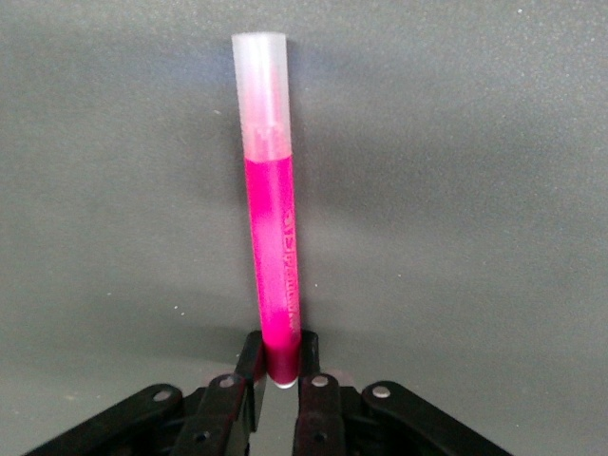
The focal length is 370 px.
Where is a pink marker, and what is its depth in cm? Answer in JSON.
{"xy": [273, 248], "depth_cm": 12.4}
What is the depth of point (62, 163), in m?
0.13
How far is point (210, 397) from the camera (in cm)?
11.0
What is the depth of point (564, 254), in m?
0.14
